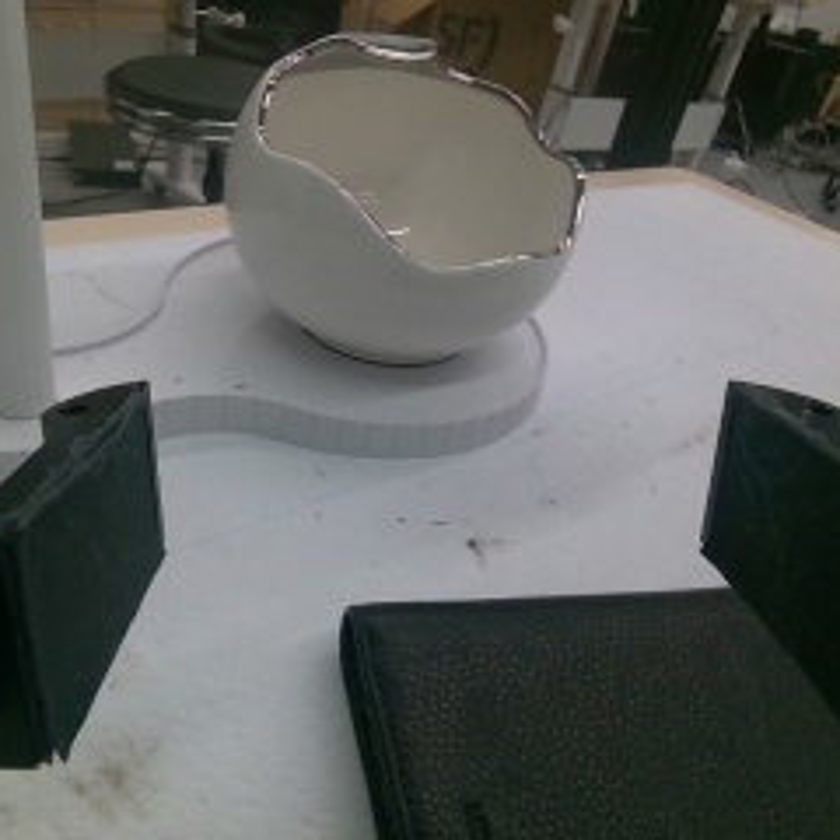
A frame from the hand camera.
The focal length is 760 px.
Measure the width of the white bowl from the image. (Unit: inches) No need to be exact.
The white bowl has a width of 5 inches.
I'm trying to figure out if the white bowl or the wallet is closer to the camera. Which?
The nearer to the camera, of the white bowl and the wallet, is the wallet.
